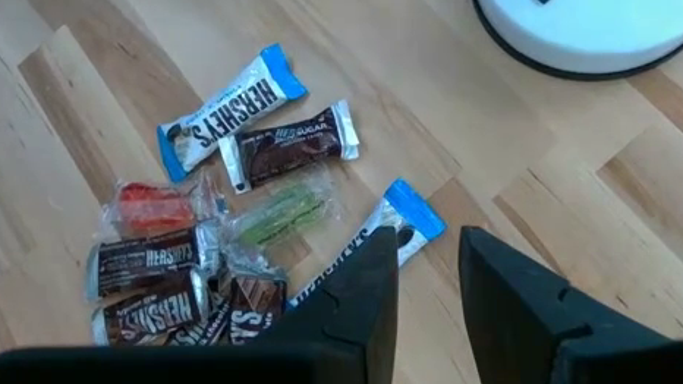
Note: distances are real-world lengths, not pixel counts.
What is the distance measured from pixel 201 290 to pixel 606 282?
197 mm

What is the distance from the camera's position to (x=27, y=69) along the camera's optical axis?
1.091 feet

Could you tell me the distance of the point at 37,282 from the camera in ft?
1.006

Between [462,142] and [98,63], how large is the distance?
238 mm

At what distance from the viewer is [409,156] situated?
0.249 meters

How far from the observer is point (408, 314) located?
0.239 meters

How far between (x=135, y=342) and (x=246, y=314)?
0.226 ft

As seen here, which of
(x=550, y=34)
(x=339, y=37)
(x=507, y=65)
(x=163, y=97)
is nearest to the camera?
(x=550, y=34)

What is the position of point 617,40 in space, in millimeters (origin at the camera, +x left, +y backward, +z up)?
(-123, -196, 67)

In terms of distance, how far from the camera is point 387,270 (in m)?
0.082

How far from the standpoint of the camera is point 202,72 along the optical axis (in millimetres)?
293

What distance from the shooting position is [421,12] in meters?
0.257

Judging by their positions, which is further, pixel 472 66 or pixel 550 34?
pixel 472 66

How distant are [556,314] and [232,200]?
23.0 centimetres

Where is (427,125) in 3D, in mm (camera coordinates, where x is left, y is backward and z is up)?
(-46, -248, 36)

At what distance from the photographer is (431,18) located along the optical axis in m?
0.254

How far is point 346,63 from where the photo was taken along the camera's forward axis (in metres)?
0.266

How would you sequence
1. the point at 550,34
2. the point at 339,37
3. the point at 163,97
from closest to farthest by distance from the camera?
1. the point at 550,34
2. the point at 339,37
3. the point at 163,97

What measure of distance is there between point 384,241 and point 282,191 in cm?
17.1

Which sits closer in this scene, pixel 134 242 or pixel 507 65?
pixel 507 65

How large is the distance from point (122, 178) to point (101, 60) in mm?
81

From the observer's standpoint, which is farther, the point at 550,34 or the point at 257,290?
the point at 257,290

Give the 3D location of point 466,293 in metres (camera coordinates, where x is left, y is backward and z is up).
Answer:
(-0.025, -0.095, -0.021)
